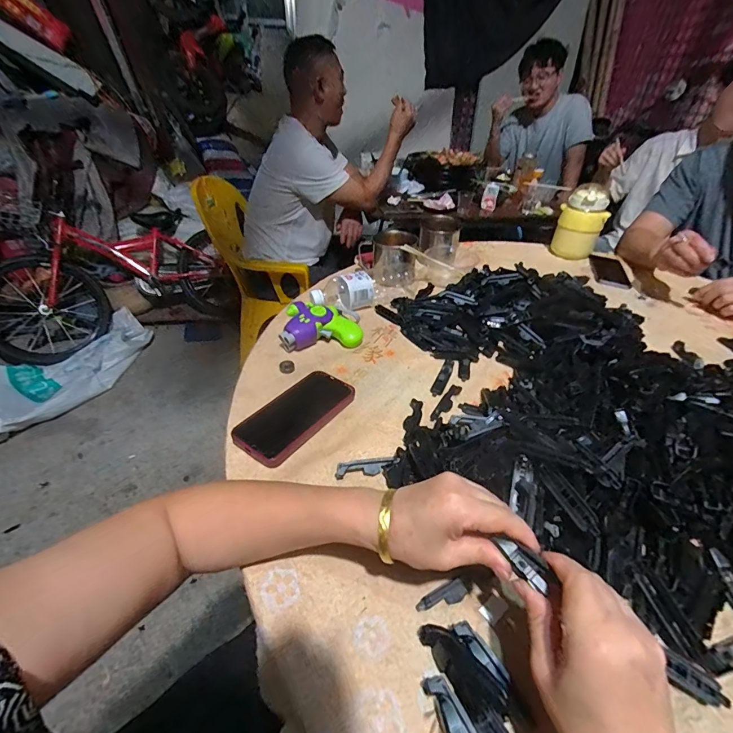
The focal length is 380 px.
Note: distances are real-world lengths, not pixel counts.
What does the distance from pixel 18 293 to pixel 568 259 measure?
1953mm

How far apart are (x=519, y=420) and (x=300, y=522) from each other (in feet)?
0.937

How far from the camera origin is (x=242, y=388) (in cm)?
53.7

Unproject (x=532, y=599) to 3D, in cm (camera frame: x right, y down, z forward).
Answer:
(11.4, 16.0, 26.1)

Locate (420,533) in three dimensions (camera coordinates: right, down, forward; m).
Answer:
(0.039, 0.120, 0.275)

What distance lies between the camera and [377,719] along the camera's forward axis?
0.908 feet

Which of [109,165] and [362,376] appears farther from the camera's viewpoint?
[109,165]

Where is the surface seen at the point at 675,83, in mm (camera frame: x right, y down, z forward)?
(1624, -1491, 2002)

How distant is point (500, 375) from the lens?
57.5 centimetres

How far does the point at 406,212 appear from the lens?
1.471 m

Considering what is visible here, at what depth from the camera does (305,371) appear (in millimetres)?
551

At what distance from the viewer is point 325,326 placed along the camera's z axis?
61.4cm

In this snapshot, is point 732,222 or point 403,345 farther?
point 732,222

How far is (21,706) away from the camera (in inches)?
7.42

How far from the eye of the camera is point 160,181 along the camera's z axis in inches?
67.52

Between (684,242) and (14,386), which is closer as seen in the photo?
(684,242)

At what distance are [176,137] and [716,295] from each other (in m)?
2.376

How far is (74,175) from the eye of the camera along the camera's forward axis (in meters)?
1.547

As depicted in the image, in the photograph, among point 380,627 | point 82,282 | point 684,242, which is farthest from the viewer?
point 82,282

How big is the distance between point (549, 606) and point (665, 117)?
2.673 meters

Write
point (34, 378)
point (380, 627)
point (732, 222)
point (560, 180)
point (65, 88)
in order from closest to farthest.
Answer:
1. point (380, 627)
2. point (732, 222)
3. point (65, 88)
4. point (34, 378)
5. point (560, 180)

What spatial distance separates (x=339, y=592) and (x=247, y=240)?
1412 mm

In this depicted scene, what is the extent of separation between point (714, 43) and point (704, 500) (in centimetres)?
257.1
